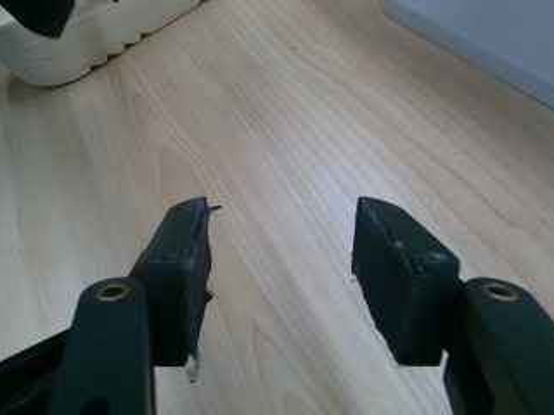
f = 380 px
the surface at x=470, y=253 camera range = 17.8 centimetres.
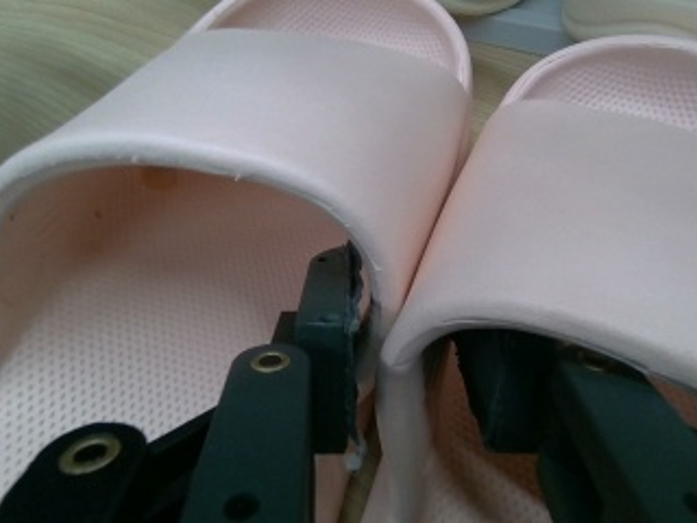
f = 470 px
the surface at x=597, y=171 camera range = 8.4 centimetres.
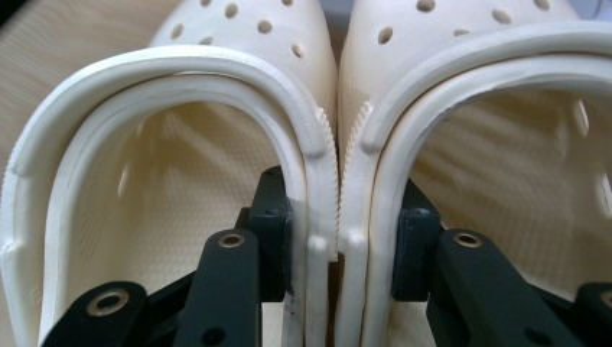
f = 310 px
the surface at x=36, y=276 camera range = 9.6 centimetres.
